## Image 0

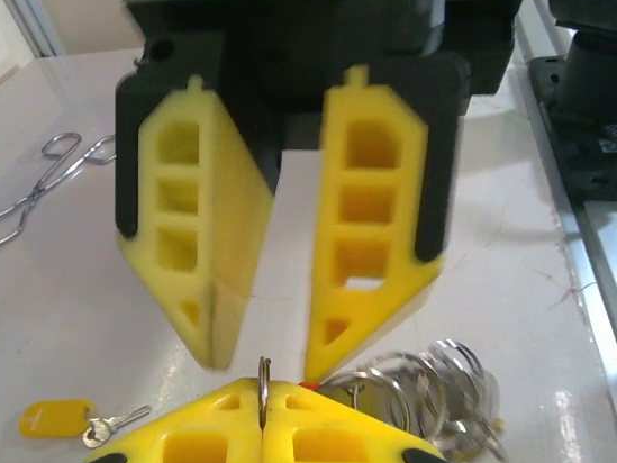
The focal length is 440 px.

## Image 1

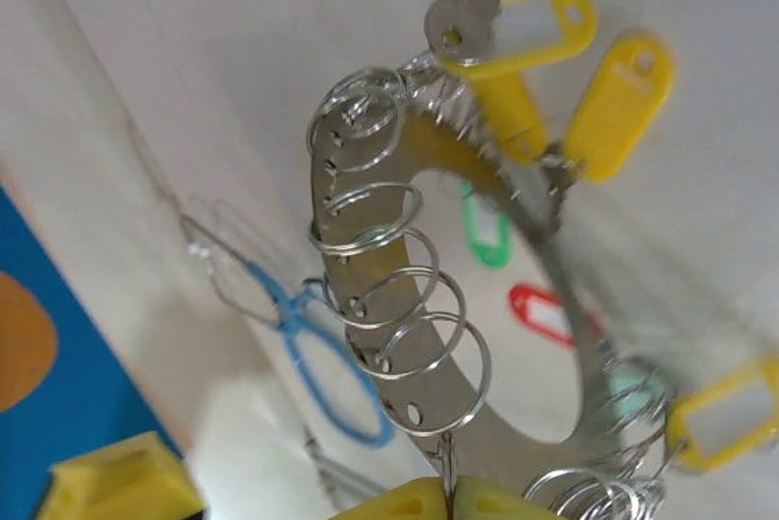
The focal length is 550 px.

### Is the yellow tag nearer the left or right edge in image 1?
right

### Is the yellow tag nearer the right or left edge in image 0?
left

